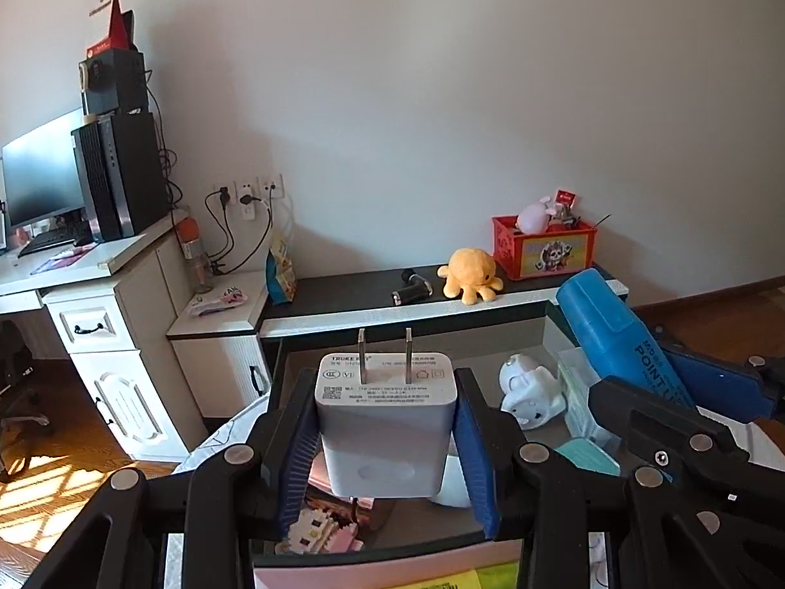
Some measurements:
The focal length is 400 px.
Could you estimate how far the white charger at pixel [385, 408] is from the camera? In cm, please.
~10.0 centimeters.
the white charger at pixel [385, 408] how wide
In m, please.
~0.036 meters.
